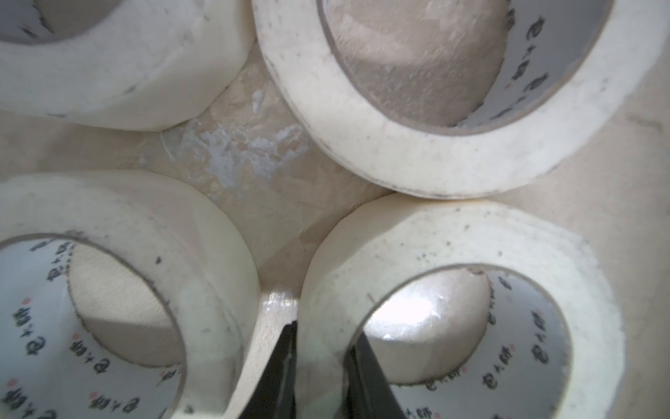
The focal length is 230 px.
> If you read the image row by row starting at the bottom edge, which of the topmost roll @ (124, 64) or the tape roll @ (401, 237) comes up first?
the tape roll
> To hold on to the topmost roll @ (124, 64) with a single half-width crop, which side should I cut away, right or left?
right
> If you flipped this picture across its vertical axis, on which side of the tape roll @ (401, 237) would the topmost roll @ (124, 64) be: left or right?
right
